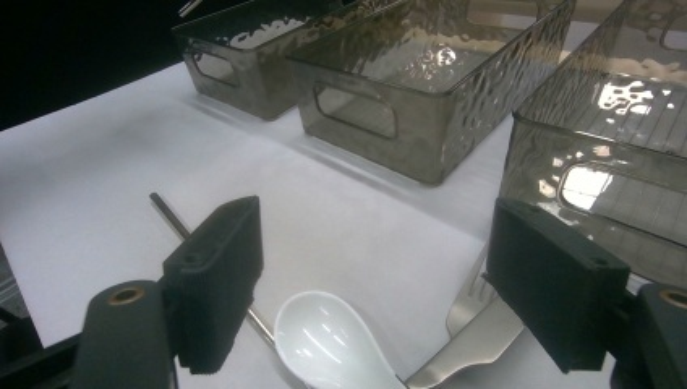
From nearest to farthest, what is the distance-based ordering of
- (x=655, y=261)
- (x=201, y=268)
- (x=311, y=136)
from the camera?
(x=201, y=268) → (x=655, y=261) → (x=311, y=136)

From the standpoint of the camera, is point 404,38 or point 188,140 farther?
point 404,38

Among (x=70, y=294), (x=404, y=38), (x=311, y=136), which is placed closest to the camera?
(x=70, y=294)

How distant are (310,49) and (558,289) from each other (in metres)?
0.29

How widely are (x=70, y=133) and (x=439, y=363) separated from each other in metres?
0.46

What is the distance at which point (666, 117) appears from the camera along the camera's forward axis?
0.30m

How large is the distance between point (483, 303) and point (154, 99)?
17.63 inches

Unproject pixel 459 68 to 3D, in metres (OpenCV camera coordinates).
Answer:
(0.136, -0.147, 0.411)

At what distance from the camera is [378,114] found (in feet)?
0.90

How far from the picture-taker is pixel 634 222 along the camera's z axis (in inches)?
6.96

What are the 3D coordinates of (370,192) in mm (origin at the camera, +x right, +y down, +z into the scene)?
(21, -2, 273)

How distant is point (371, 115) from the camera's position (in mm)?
277

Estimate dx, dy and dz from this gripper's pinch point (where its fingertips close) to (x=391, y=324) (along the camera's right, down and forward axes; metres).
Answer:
(0.017, 0.065, 0.079)

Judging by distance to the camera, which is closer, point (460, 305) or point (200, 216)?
point (460, 305)

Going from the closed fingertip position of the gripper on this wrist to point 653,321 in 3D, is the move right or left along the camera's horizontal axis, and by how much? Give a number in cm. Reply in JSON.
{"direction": "right", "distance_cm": 4.1}

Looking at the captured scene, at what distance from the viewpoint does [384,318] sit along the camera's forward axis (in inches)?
7.67

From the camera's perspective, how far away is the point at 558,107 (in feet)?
0.85

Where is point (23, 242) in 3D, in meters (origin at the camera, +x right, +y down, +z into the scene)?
(-0.252, 0.038, 0.276)

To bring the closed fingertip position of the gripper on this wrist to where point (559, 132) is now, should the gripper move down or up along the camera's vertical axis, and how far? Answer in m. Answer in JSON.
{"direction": "up", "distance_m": 0.038}

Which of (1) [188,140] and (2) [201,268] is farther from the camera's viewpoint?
(1) [188,140]

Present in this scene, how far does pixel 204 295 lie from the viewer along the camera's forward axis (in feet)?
0.21

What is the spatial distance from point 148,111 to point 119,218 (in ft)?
0.64

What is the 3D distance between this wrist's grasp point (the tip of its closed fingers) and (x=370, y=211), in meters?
0.15

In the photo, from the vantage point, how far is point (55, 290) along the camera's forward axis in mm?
236

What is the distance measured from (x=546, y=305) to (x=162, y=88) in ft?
1.70

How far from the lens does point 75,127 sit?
418 mm

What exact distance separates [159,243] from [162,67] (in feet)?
1.49
